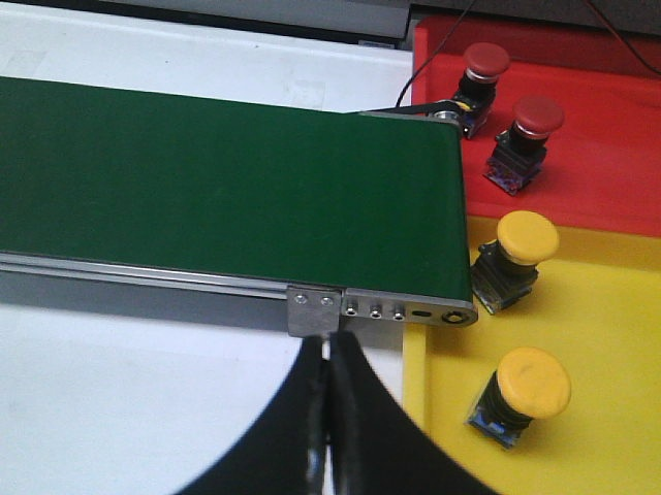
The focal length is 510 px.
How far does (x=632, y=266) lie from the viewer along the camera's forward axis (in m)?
0.39

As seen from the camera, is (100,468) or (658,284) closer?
(100,468)

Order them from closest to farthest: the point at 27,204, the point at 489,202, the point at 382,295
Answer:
the point at 382,295
the point at 27,204
the point at 489,202

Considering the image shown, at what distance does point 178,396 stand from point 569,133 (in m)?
0.41

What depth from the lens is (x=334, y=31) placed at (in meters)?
0.55

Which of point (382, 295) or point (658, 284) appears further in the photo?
point (658, 284)

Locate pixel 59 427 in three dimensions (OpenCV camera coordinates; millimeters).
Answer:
(-164, 118, 314)

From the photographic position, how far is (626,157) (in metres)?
0.46

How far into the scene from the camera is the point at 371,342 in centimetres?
35.6

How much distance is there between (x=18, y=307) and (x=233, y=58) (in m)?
0.31

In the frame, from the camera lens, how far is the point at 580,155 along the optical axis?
1.520 ft

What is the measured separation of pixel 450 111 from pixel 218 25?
302mm

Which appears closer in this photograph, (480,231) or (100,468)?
(100,468)

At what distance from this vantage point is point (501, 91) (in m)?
0.51

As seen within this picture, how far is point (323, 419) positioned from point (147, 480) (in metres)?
0.27

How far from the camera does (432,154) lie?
0.36 metres

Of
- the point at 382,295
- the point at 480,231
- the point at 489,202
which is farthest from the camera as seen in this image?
the point at 489,202

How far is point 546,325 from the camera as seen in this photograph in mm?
365

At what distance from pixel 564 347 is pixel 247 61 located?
0.39 metres

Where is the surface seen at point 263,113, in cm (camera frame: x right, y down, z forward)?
(-4.7, -9.0, 37.6)

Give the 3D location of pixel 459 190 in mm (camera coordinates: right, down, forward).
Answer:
(90, -31, 345)

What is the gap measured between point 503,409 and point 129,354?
9.34 inches

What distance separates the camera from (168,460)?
30.6cm
